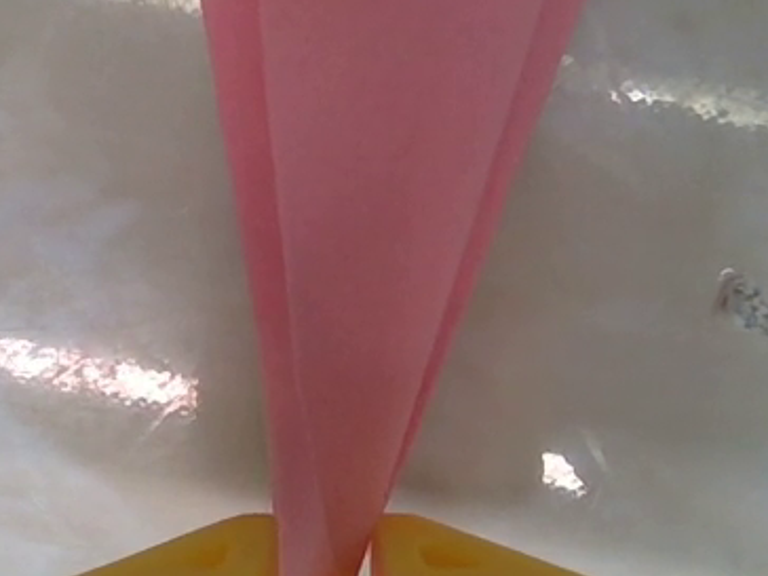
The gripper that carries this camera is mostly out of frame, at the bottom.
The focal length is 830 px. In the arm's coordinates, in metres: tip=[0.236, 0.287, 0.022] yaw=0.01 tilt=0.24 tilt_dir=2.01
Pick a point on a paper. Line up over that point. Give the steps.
Paper: pixel (385, 43)
Spot straight below the gripper: (333, 507)
Offset right in the picture ≈ 0.006 m
Offset up in the picture ≈ 0.056 m
Picture right, in the arm's axes = (cos(yaw), sin(yaw)) = (cos(0.01), sin(0.01)) = (1.000, 0.010)
Picture up, in the arm's axes = (-sin(yaw), cos(yaw)) = (-0.010, 1.000)
Move = offset right × picture right + offset up × picture up = 0.006 × (1.000, 0.010) + 0.056 × (-0.010, 1.000) = (0.005, 0.056) m
New position = tip + move = (0.236, 0.287) + (0.005, 0.056) = (0.241, 0.343) m
Distance to move = √(0.005² + 0.056²) = 0.056 m
Lined up before the move (within 0.02 m)? 0.056 ≥ 0.02, so no
